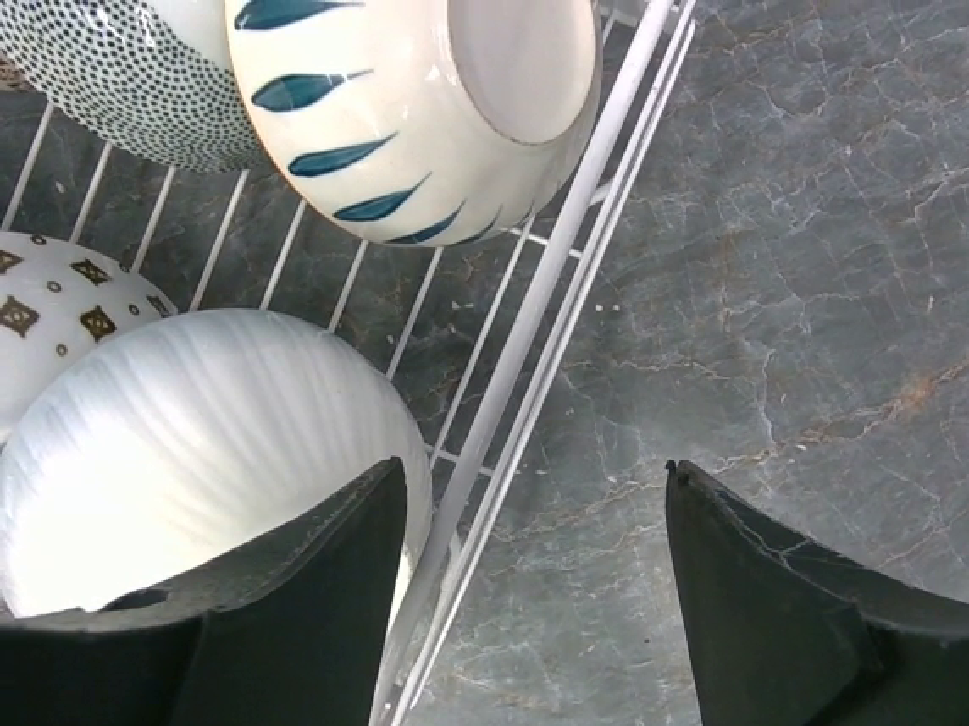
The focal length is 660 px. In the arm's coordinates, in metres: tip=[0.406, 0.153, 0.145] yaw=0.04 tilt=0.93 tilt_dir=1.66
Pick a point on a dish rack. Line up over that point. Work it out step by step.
Dish rack: at (649, 33)
Spot straight below the gripper: (556, 461)
Gap right in the image ≈ 0.026 m
Gap up in the image ≈ 0.094 m
Image right, in the arm's axes = (cos(yaw), sin(yaw)) = (cos(0.04), sin(0.04)) = (0.999, 0.040)
Image up, in the arm's axes = (-sin(yaw), cos(yaw)) = (-0.040, 0.999)
Move = gap right · image right + gap up · image up = 0.026 · (0.999, 0.040) + 0.094 · (-0.040, 0.999) = (0.022, 0.095) m
Target = tip + move = (0.406, 0.153) + (0.022, 0.095) = (0.428, 0.248) m
Distance to move = √(0.022² + 0.095²) = 0.098 m
Lined up before moving (within 0.02 m)? 0.098 ≥ 0.02, so no
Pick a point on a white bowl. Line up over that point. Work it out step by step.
White bowl: at (427, 122)
Spot straight below the gripper: (556, 461)
Gap right in the image ≈ -0.027 m
Gap up in the image ≈ 0.086 m
Image right, in the arm's axes = (cos(yaw), sin(yaw)) = (cos(0.04), sin(0.04)) = (0.999, 0.040)
Image up, in the arm's axes = (-sin(yaw), cos(yaw)) = (-0.040, 0.999)
Move = gap right · image right + gap up · image up = -0.027 · (0.999, 0.040) + 0.086 · (-0.040, 0.999) = (-0.030, 0.085) m
Target = tip + move = (0.406, 0.153) + (-0.030, 0.085) = (0.376, 0.238) m
Distance to move = √((-0.030)² + 0.085²) = 0.090 m
Lined up before moving (within 0.02 m)? 0.090 ≥ 0.02, so no
